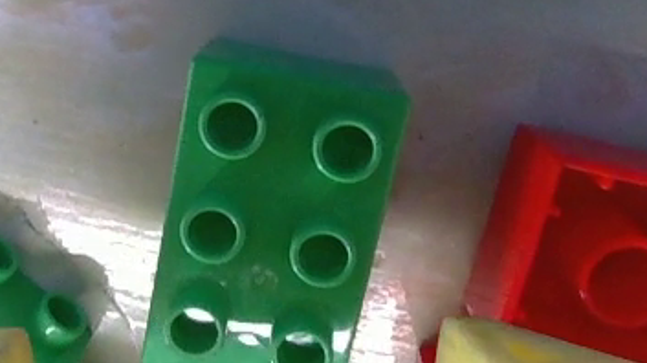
Which side of the gripper, from the camera's view, would a correct description put the red brick at (638, 261) on, right or left?
[A] right
[B] left
Answer:
A
To crop away whatever lies beyond the red brick at (638, 261), on the side opposite the flat green eight-stud brick at (272, 252), which edge of the image would you trim, right or left?
[A] left
[B] right
Answer:
B
